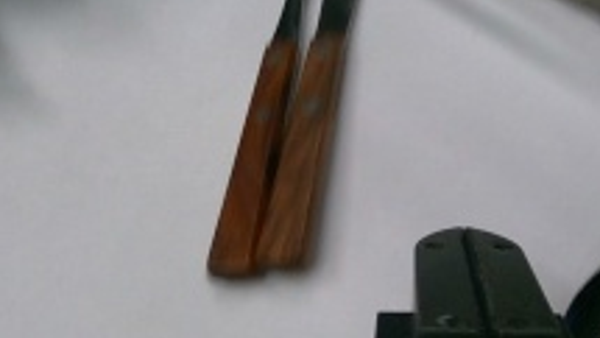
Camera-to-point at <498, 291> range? 3.0 inches
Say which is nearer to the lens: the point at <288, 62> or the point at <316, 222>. the point at <316, 222>
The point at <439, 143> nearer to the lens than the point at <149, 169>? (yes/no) yes
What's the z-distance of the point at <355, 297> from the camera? 6.9 inches
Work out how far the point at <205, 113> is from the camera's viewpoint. 9.6 inches
